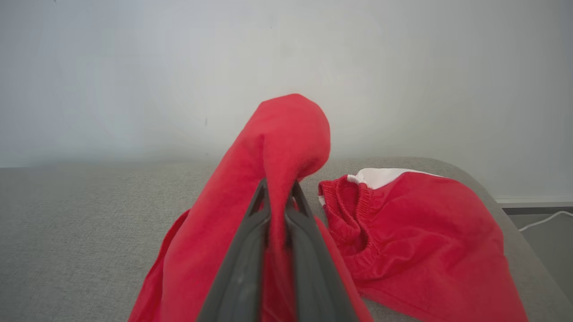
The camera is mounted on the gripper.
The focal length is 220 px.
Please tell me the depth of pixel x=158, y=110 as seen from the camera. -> Around 42.5 centimetres.
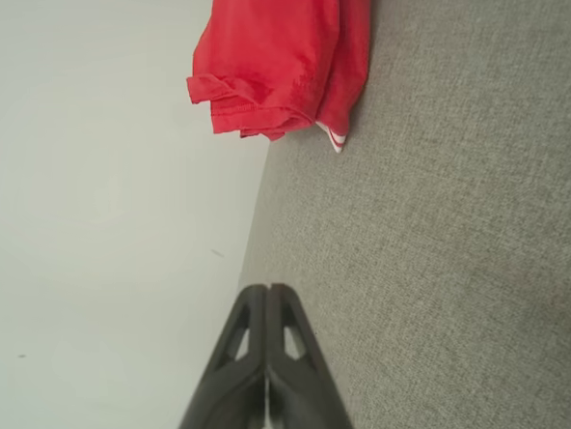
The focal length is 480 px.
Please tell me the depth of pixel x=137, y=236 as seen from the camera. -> Around 57.9 centimetres.
